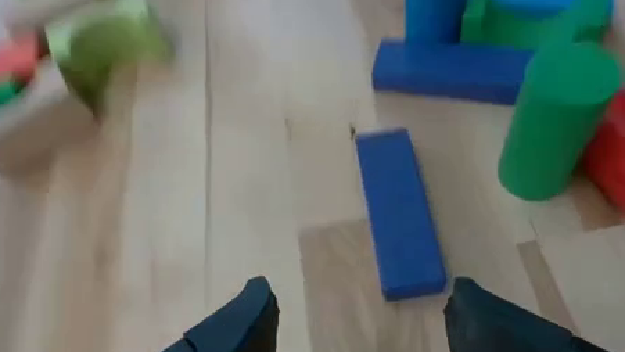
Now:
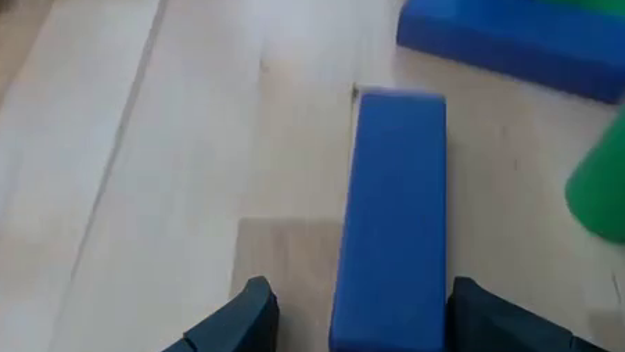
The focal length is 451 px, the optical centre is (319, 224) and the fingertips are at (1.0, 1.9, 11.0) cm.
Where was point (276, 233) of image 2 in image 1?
[322, 234]
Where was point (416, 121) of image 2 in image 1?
[393, 151]
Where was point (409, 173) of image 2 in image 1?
[395, 183]
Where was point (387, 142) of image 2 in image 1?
[380, 168]
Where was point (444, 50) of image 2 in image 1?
[405, 91]
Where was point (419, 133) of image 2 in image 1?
[397, 159]
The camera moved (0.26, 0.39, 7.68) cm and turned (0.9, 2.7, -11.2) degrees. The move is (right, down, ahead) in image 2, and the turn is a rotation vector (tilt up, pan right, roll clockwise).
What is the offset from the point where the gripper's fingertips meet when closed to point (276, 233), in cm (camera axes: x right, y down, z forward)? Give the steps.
Match in image 1: (322, 234)
Lens distortion: small
Without the rotation = (322, 234) rotated by (-0.9, -2.7, 11.2) degrees = (298, 239)
Parallax in x = 298 - 276 = 22 px
Pixels from centre = 298 - 319 = -21 px
Depth = (focal length × move right - pixels from centre × move ahead) / parallax = (451 × 0.26 - (-21) × 7.68) / 22 = (117.26 - (-161.28)) / 22 = 278.54 / 22 = 12.7 cm
Right of the camera = (x - centre x) × depth / focal length = (276 - 319) × 12.7 / 451 = -1.2 cm
Down from the camera = (y - centre y) × depth / focal length = (233 - 224) × 12.7 / 451 = 0.3 cm
From the fingertips = (right, down, depth) - fingertips = (-1.2, 0.3, 12.7) - (1.0, 1.9, 11.0) = (-2.2, -1.6, 1.7) cm
Between the fingers? no
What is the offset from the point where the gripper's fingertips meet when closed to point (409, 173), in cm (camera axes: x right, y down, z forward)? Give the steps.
Match in image 1: (395, 183)
Lens distortion: small
Without the rotation = (395, 183) rotated by (-0.9, -2.7, 11.2) degrees = (379, 204)
Parallax in y = 204 - 173 = 31 px
Pixels from centre = 204 - 224 = -20 px
Depth = (focal length × move down - pixels from centre × move ahead) / parallax = (451 × 0.39 - (-20) × 7.68) / 31 = (175.89 - (-153.6)) / 31 = 329.49 / 31 = 10.6 cm
Right of the camera = (x - centre x) × depth / focal length = (409 - 319) × 10.6 / 451 = 2.1 cm
Down from the camera = (y - centre y) × depth / focal length = (173 - 224) × 10.6 / 451 = -1.2 cm
From the fingertips = (right, down, depth) - fingertips = (2.1, -1.2, 10.6) - (1.0, 1.9, 11.0) = (1.1, -3.1, -0.4) cm
Between the fingers? no
